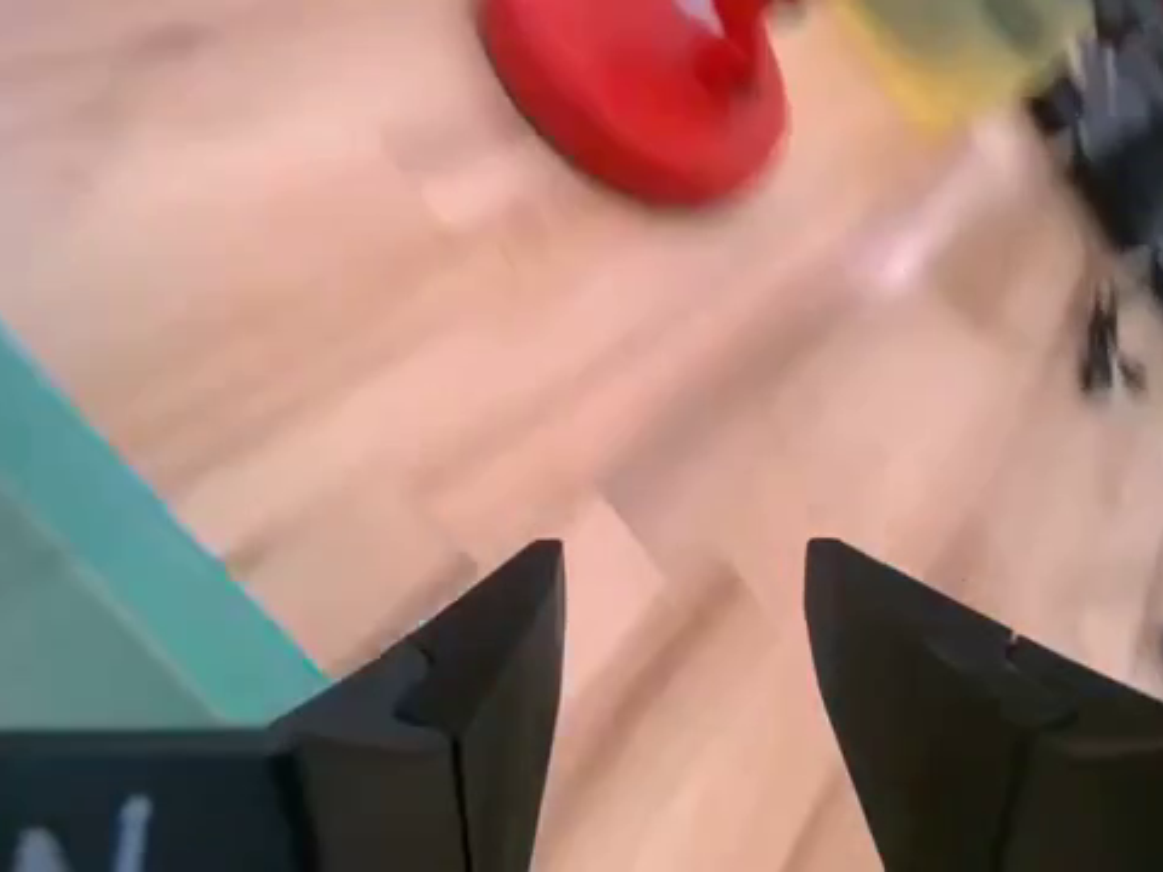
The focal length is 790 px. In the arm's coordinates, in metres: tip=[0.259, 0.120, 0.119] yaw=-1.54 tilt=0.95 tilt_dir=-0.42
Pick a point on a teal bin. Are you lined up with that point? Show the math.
Teal bin: at (44, 616)
Going straight down, the gripper lands at: (402, 704)
Error right in the image ≈ -0.084 m
Error up in the image ≈ 0.011 m
Image right, in the arm's axes = (cos(yaw), sin(yaw)) = (cos(-1.54), sin(-1.54)) = (0.031, -1.000)
Image up, in the arm's axes = (-sin(yaw), cos(yaw)) = (1.000, 0.031)
Move = error right · image right + error up · image up = -0.084 · (0.031, -1.000) + 0.011 · (1.000, 0.031) = (0.008, 0.084) m
Goal = tip + move = (0.259, 0.120) + (0.008, 0.084) = (0.267, 0.204) m
Distance to move = √(0.008² + 0.084²) = 0.084 m
Lined up (within 0.02 m)? 0.084 ≥ 0.02, so no
